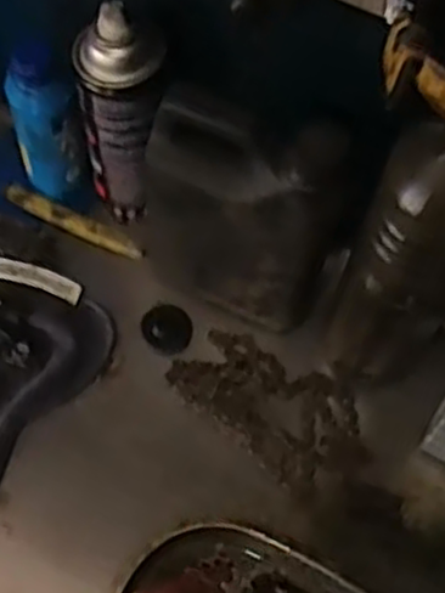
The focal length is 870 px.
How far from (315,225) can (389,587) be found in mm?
254

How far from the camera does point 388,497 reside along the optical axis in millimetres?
619

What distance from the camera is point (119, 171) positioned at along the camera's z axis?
680 mm

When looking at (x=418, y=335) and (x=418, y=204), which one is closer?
(x=418, y=204)

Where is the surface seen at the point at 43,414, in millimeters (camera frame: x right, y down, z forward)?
(-134, 88, 636)

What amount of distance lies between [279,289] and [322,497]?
0.154 m

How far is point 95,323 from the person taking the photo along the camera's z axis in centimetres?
68.1

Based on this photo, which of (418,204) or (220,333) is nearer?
(418,204)

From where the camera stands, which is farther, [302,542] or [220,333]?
[220,333]

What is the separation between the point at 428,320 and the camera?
0.592m

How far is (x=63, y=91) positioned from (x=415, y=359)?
1.047 ft

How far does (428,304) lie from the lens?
22.75 inches

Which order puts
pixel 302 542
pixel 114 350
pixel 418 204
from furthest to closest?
pixel 114 350, pixel 302 542, pixel 418 204

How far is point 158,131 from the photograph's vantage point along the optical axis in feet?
1.868

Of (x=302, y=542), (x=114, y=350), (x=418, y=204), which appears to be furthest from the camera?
(x=114, y=350)

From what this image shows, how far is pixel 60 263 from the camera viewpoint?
0.702 m

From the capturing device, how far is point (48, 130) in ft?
2.134

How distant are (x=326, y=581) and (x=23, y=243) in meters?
0.351

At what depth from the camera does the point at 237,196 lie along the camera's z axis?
0.573 metres

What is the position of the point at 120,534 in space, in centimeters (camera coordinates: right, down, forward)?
(-7.3, 16.9, 60.3)

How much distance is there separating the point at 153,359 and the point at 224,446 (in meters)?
0.089

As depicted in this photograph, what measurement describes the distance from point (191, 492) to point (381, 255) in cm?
21.9

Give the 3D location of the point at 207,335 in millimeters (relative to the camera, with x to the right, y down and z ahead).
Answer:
(-12, 32, 686)
